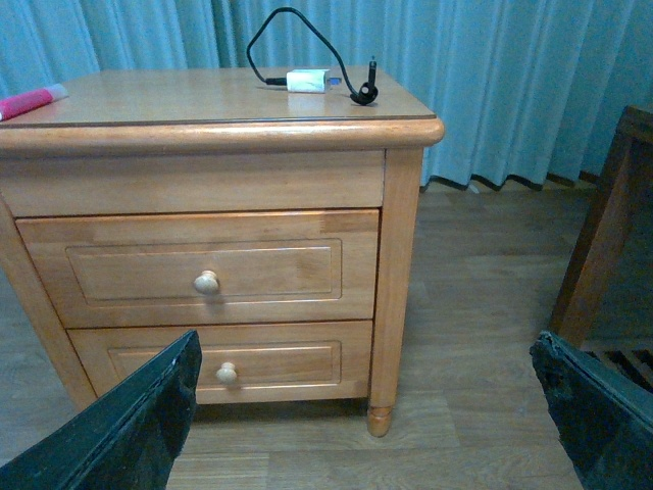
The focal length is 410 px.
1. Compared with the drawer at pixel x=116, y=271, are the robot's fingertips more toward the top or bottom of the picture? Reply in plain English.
The robot's fingertips are nearer the bottom of the picture than the drawer at pixel x=116, y=271.
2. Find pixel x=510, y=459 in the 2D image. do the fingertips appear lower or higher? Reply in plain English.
In the 2D image, the fingertips appear higher than pixel x=510, y=459.
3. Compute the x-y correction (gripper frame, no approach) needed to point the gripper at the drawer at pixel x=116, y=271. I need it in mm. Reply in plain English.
In the end effector's frame, pointing the fingers straight at the drawer at pixel x=116, y=271 calls for a shift of 240 millimetres left and 171 millimetres down.
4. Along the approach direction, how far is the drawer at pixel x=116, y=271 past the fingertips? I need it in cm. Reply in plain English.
The remaining forward travel before the fingers are even with the drawer at pixel x=116, y=271 is 29.5 centimetres.
